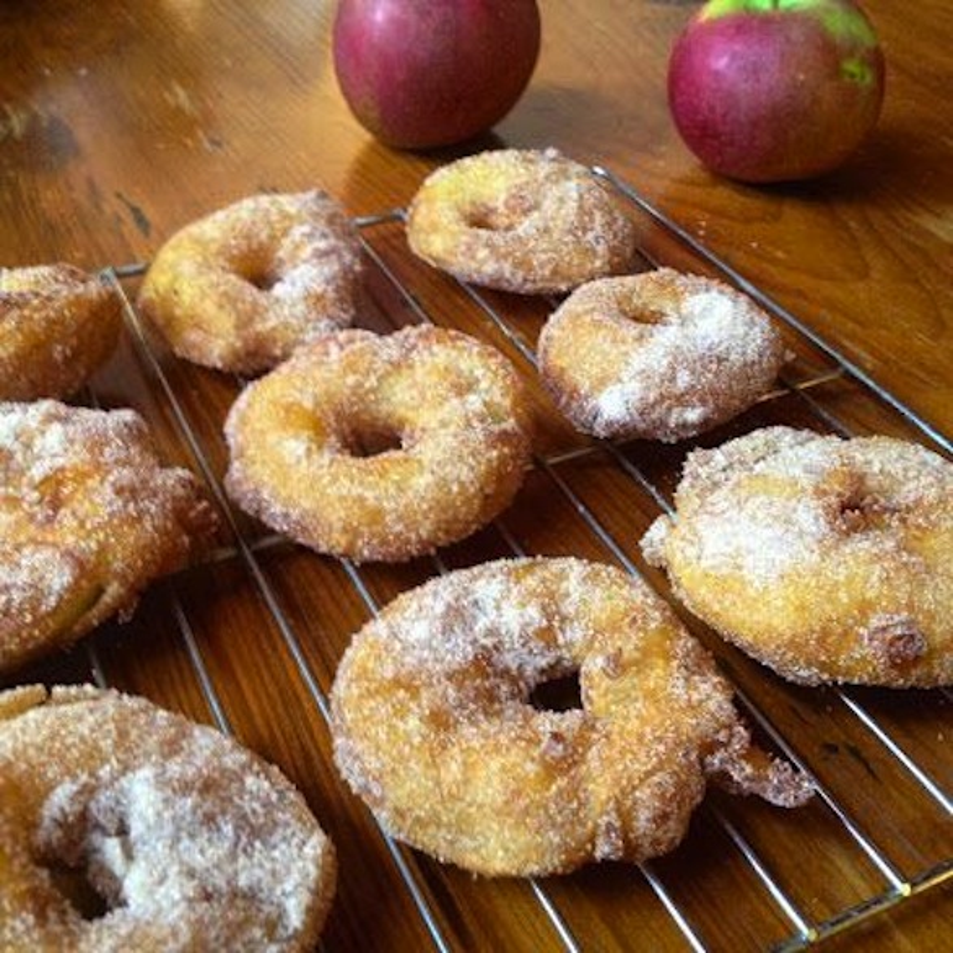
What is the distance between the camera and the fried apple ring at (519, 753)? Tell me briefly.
Estimated at 37.3 centimetres.
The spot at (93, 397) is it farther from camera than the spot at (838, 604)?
yes
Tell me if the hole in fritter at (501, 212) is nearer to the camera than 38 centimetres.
no
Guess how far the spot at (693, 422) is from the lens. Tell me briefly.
Roughly 45.5 centimetres from the viewpoint.
